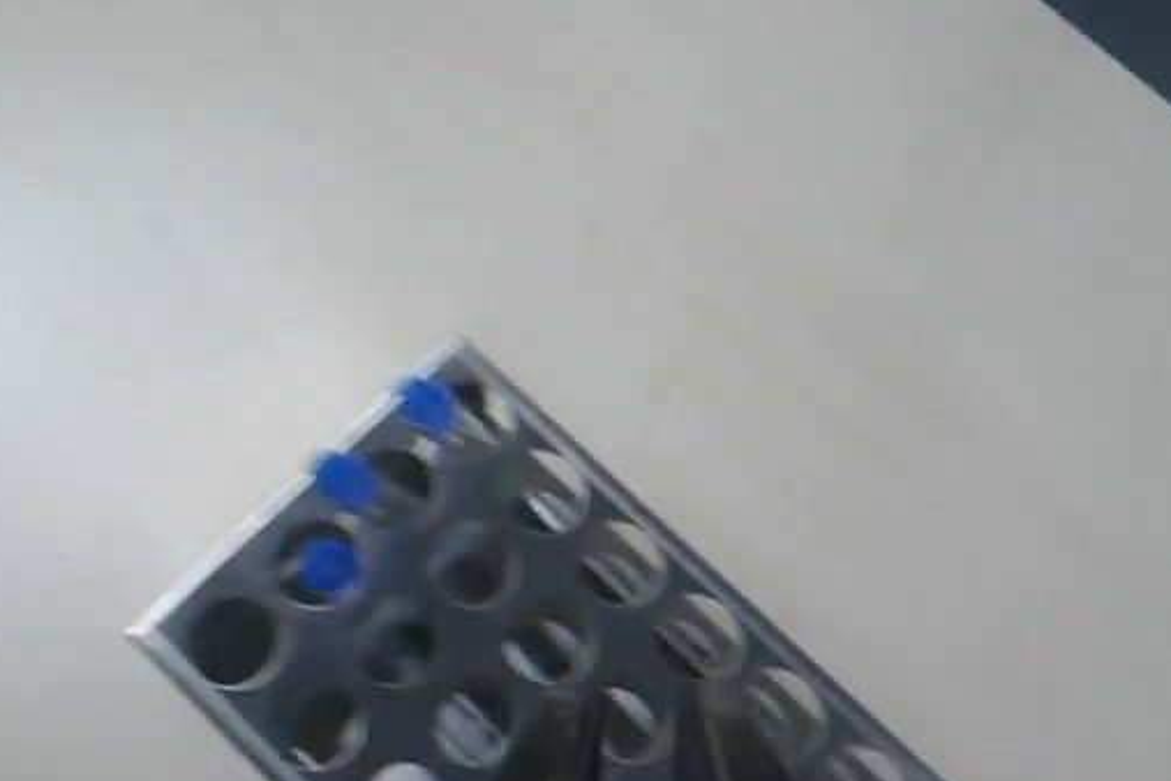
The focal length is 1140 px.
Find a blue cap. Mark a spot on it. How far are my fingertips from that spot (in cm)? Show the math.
Where the fingertips would meet: at (640, 769), depth ≈ 12.0 cm
Blue cap: at (426, 400), depth ≈ 26.0 cm
Ahead = object depth - fingertip depth = 26.0 - 12.0 = 14.0 cm
Right of the fingertips ≈ -5.0 cm
Down from the fingertips ≈ -4.7 cm
Total distance = sqrt(ahead^2 + right^2 + down^2) = sqrt(14.0^2 + (-5.0)^2 + (-4.7)^2) = 15.6 cm
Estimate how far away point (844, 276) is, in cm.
41.0
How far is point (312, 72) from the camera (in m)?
0.411
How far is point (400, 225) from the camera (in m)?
0.397
